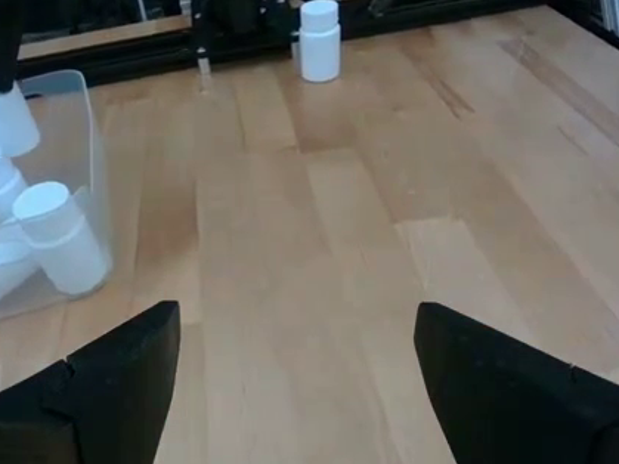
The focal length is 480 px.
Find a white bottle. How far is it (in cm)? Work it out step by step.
Position in the image: (318, 9)
Endpoints: (300, 40), (340, 40)
Size in pixels = 340 - 300 = 40 px
Real size ~ 3.9 cm
Distance = focal length * real size / size in pixels = 480 * 3.9 / 40 = 46.8 cm
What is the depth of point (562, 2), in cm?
53.5
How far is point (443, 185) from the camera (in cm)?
36.0
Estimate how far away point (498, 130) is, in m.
0.398
